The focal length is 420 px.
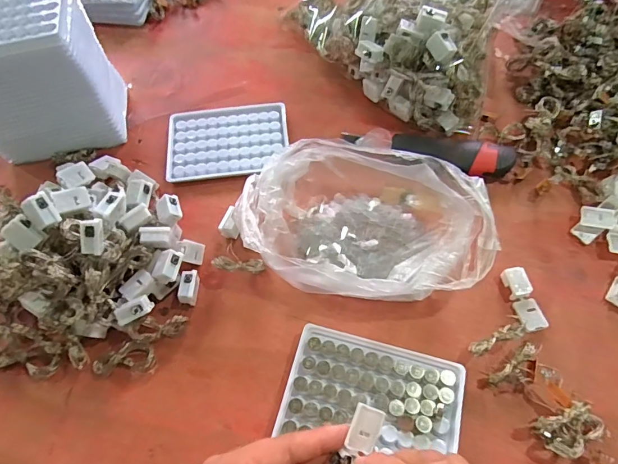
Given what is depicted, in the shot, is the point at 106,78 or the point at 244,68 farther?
the point at 244,68

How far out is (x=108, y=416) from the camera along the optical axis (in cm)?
32.8

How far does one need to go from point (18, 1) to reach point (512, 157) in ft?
1.618

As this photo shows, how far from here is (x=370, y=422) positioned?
25.8cm

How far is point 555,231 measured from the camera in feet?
1.299

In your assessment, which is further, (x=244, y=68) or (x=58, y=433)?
(x=244, y=68)

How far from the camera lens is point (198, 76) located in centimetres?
52.4

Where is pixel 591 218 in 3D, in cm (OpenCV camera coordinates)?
(26.4, -1.2, 38.9)

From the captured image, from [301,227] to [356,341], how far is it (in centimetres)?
12.1

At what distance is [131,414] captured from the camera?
32.8 centimetres

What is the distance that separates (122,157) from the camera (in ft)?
1.484

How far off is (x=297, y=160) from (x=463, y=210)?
6.00 inches

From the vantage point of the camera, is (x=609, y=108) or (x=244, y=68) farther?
(x=244, y=68)

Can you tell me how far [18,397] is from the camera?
337 mm

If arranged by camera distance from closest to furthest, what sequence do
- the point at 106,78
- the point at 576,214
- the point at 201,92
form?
the point at 576,214
the point at 106,78
the point at 201,92

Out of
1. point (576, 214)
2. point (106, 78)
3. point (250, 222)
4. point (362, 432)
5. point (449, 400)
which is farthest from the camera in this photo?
point (106, 78)

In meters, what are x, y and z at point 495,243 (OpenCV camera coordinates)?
(0.148, 0.009, 0.331)

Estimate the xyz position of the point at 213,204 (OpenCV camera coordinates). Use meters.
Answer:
(-0.098, -0.029, 0.430)

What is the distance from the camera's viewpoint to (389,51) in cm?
43.5

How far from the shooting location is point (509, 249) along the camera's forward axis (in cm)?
39.1

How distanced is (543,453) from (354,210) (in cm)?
24.6

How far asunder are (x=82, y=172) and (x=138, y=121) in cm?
12.2

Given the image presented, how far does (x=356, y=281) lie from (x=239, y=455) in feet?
0.497
